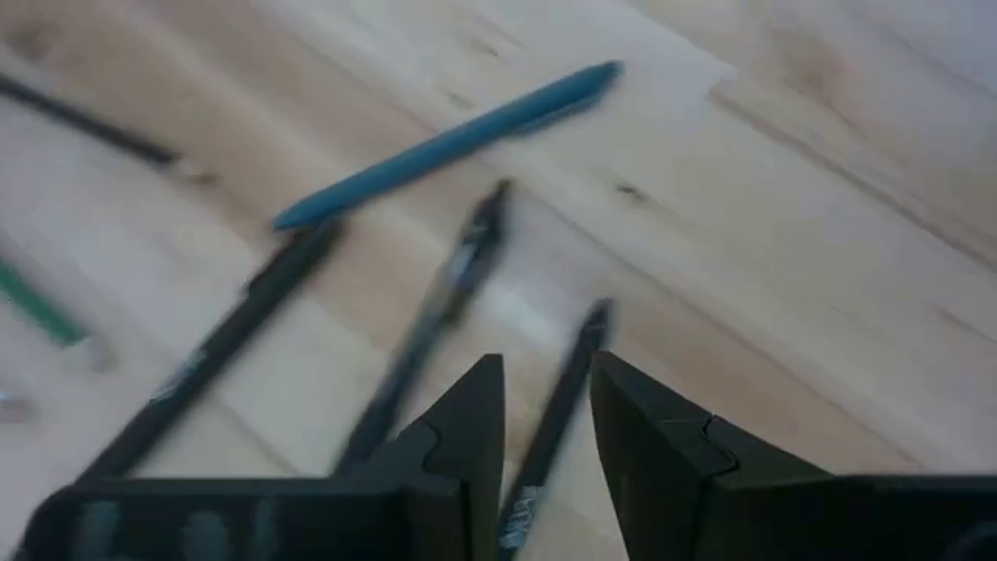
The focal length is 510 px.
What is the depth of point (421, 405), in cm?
16.5
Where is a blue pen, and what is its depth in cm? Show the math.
Position in the image: (572, 94)
Edges: (277, 227), (618, 74)
Apparent size = sqrt((618 - 277)^2 + (227 - 74)^2) = 374 px
Real size: about 14.3 cm
Distance = focal length * real size / apparent size = 510 * 14.3 / 374 = 19.5 cm
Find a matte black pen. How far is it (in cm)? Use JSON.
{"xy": [472, 259], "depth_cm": 17.4}
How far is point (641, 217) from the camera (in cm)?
18.5
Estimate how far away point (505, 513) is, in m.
0.153
